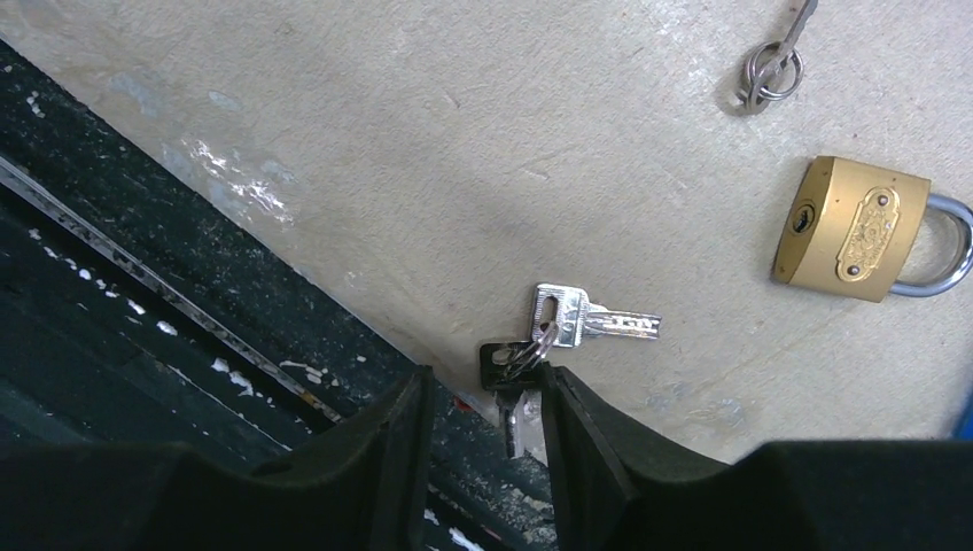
Suppose a gust pushed the brass padlock located at x=863, y=201 leftward in the camera's view. Would that bring it nearer to the small silvery metal key located at x=582, y=318 side to side? Format: JSON
Answer: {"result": "yes"}
Which one, the small silvery metal key located at x=582, y=318 or the brass padlock located at x=863, y=201, is not the rightmost of the two? Format: JSON
Answer: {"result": "the small silvery metal key"}
